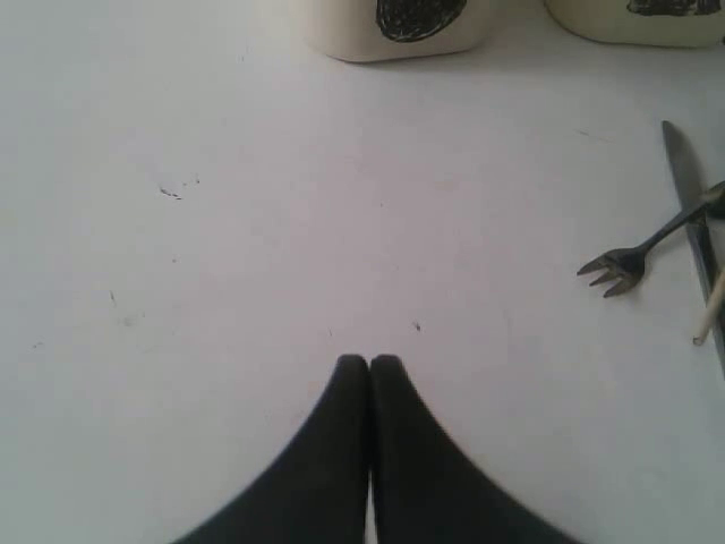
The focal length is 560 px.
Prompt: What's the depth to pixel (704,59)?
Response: About 17.9in.

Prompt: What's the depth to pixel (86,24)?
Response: About 16.0in.

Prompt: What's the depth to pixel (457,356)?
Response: About 9.6in.

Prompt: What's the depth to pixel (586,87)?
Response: About 16.3in.

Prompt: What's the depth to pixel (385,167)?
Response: About 13.1in.

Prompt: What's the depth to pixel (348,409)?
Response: About 3.6in.

